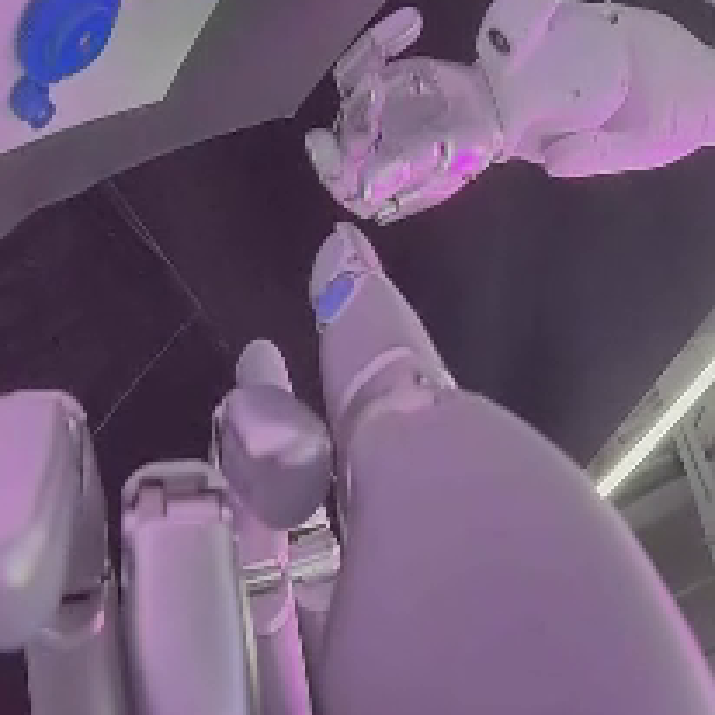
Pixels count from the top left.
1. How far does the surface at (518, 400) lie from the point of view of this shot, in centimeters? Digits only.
123
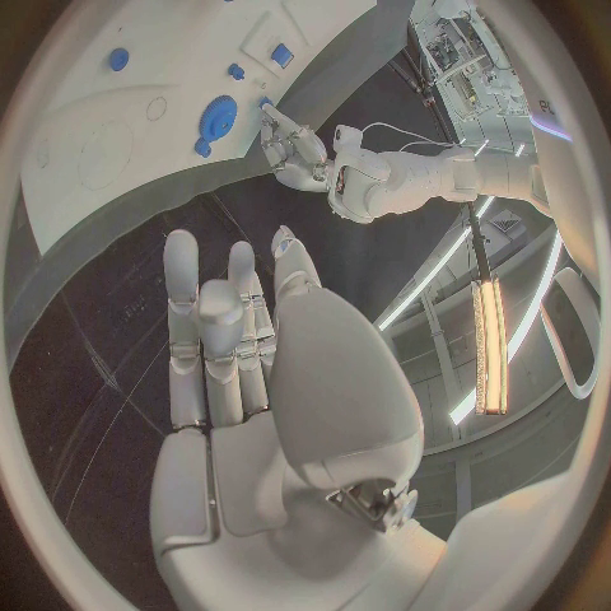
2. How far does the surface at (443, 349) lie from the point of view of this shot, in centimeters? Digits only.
173
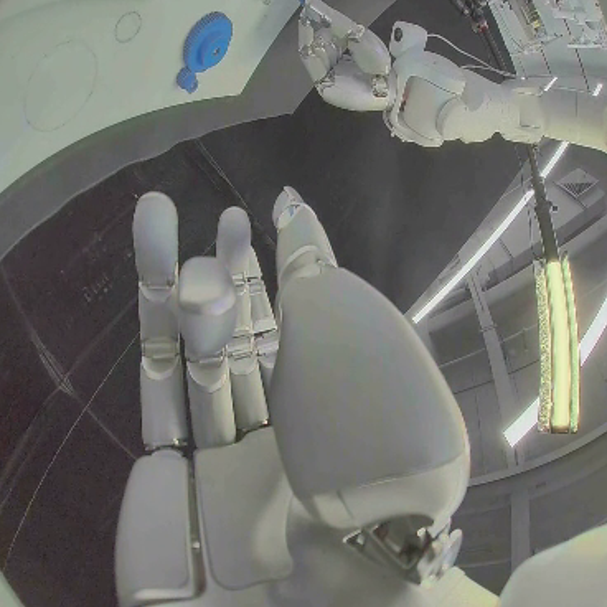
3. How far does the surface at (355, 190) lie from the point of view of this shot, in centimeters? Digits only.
101
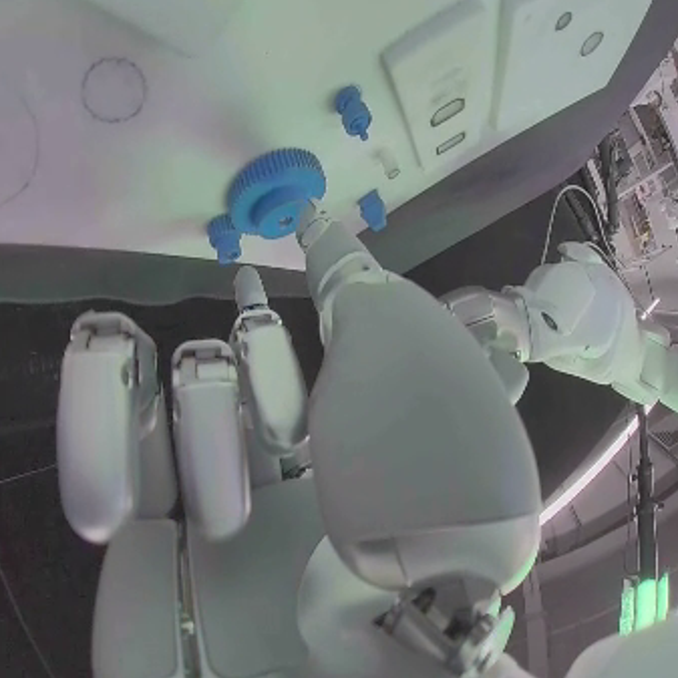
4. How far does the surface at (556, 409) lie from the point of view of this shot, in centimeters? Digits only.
99
